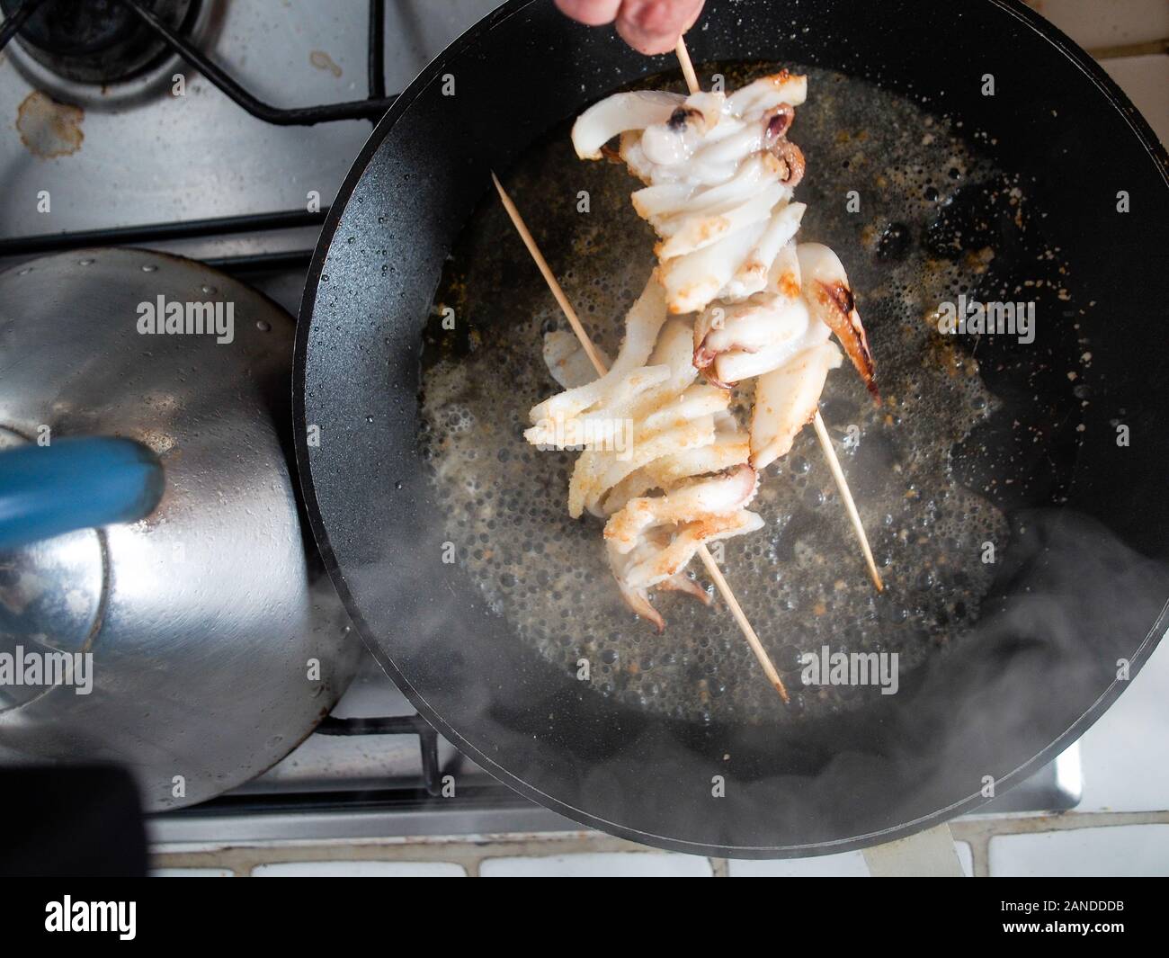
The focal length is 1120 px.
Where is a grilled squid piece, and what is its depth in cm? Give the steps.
Pixel: (655, 455)
Endpoints: (634, 304), (662, 627)
Apparent size = √((662 - 634)² + (627 - 304)²) = 324 px
Real size ≈ 11.0 cm
Distance = focal length × real size / apparent size = 1120 × 11.0 / 324 = 38.0 cm
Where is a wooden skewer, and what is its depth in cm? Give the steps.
Pixel: (815, 420)
Endpoints: (679, 36), (880, 588)
Apparent size = √((880 - 679)² + (588 - 36)²) = 587 px
Real size ≈ 20.4 cm
Distance = focal length × real size / apparent size = 1120 × 20.4 / 587 = 38.9 cm
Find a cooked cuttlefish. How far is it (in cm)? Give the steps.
Pixel: (737, 244)
Endpoints: (674, 96), (811, 416)
Apparent size = √((811 - 674)² + (416 - 96)²) = 348 px
Real size ≈ 11.0 cm
Distance = focal length × real size / apparent size = 1120 × 11.0 / 348 = 35.4 cm
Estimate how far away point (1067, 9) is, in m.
0.416
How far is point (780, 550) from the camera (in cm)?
42.5
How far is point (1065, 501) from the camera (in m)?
0.414
